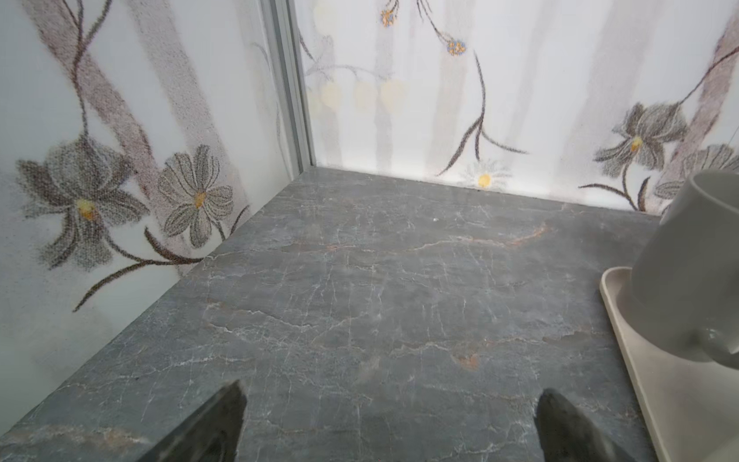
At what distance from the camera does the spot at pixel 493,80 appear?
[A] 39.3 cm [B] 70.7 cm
[A] 39.3 cm
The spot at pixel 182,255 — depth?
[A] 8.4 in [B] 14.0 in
[B] 14.0 in
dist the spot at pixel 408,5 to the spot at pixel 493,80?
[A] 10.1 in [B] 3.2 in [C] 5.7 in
[C] 5.7 in
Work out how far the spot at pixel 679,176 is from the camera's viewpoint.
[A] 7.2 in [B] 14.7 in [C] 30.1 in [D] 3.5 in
[B] 14.7 in
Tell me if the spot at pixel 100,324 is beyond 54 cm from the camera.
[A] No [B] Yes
[A] No
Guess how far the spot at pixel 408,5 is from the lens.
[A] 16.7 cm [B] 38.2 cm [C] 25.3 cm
[B] 38.2 cm
